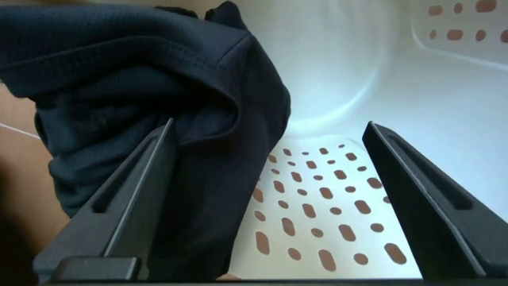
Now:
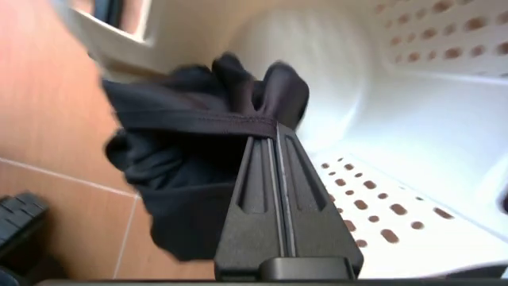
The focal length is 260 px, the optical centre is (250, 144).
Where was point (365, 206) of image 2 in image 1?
[369, 216]
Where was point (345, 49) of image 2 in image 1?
[368, 13]
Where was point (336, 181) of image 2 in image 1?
[336, 172]
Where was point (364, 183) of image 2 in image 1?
[368, 180]
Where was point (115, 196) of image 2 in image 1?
hidden
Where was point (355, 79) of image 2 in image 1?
[374, 53]
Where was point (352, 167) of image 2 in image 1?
[355, 157]
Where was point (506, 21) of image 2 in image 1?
out of view
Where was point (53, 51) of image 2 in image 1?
out of view
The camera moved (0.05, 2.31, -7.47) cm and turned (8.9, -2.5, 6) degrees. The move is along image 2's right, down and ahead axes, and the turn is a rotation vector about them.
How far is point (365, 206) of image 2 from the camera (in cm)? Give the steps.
Same point in image 1: (369, 216)
Lens distortion: small
Without the rotation = (369, 216) rotated by (-8.9, 2.5, -6) degrees = (400, 249)
Disparity in y = 249 - 206 = 43 px
Pixels from centre = 249 - 144 = 105 px
Depth = (focal length * move down - pixels from centre * move ahead) / disparity = (260 * 2.31 - 105 * (-7.47)) / 43 = (600.6 - (-784.35)) / 43 = 1384.95 / 43 = 32.2 cm
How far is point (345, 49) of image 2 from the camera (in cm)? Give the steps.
Same point in image 1: (368, 13)
Lens distortion: small
Without the rotation = (368, 13) rotated by (-8.9, 2.5, -6) degrees = (362, 47)
Disparity in x = 362 - 345 = 17 px
Pixels from centre = 362 - 250 = 112 px
Depth = (focal length * move right - pixels from centre * move ahead) / disparity = (260 * 0.05 - 112 * (-7.47)) / 17 = (13 - (-836.64)) / 17 = 849.64 / 17 = 50.0 cm
